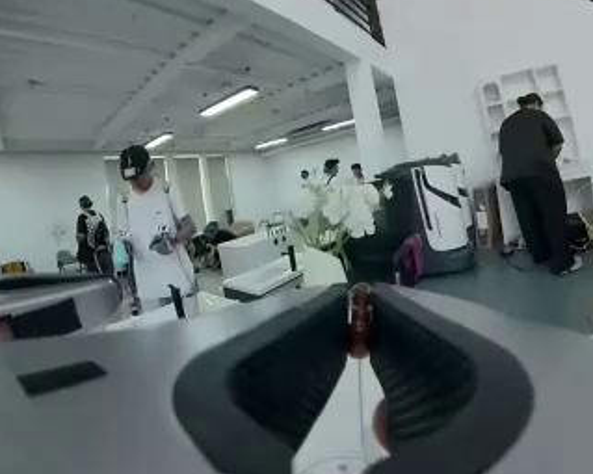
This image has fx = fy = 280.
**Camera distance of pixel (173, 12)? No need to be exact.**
1.9 metres

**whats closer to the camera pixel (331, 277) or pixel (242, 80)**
pixel (331, 277)

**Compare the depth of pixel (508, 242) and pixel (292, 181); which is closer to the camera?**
pixel (508, 242)

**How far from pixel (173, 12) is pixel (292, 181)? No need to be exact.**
5.9 metres

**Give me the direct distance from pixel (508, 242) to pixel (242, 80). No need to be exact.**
3.9 metres

